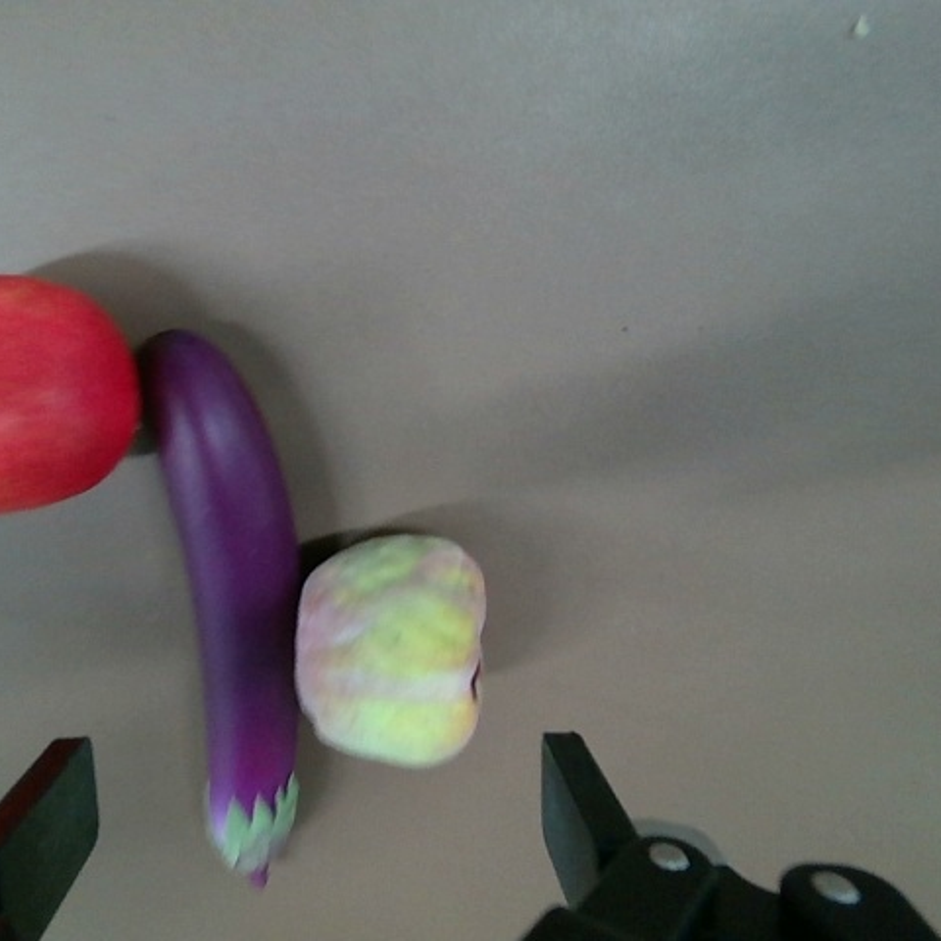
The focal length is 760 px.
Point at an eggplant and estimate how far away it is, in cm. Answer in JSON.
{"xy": [228, 567], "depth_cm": 25.6}
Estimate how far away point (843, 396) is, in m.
0.263
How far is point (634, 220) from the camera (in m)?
0.243
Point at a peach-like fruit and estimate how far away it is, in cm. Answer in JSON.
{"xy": [391, 647], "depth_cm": 24.0}
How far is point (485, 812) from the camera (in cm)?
33.6
